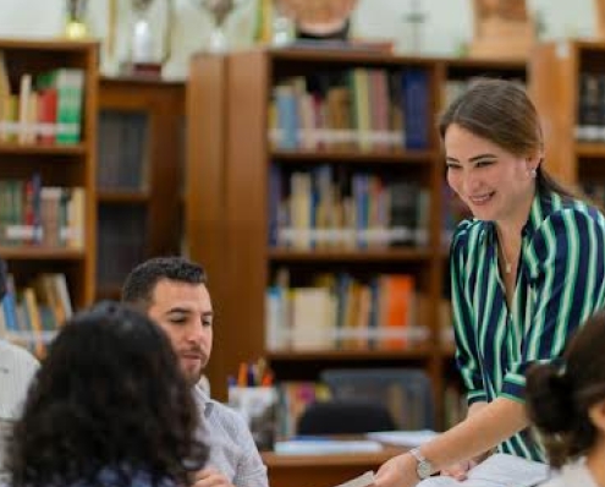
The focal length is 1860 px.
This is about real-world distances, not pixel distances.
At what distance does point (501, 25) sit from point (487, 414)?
567cm

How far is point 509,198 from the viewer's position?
378cm

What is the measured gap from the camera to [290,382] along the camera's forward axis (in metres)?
8.48

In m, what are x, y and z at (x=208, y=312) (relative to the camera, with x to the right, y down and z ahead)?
(-0.20, 0.15, 4.04)

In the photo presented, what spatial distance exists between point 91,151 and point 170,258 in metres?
3.74

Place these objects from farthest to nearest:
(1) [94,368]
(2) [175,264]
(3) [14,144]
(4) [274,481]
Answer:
(3) [14,144] → (4) [274,481] → (2) [175,264] → (1) [94,368]

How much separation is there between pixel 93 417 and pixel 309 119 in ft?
20.3

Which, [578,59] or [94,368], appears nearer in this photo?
[94,368]

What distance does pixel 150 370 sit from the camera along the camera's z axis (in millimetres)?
2315

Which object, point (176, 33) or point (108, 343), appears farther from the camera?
point (176, 33)

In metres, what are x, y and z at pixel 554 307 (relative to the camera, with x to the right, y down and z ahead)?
(0.50, 0.13, 3.69)

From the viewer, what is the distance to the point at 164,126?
28.9ft

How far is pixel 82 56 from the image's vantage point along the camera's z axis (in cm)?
797

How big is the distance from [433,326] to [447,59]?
1.23 metres

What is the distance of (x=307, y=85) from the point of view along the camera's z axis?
28.3ft

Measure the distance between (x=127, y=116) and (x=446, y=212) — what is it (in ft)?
5.11

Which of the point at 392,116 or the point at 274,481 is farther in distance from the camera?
the point at 392,116

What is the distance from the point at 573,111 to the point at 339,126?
1074mm

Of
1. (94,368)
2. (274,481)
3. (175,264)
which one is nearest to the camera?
(94,368)

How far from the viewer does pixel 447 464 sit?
3697mm

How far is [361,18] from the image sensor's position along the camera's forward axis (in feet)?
30.5

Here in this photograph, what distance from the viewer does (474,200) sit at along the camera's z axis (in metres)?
3.77

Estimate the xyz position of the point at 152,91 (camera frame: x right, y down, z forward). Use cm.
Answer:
(-71, -72, 876)
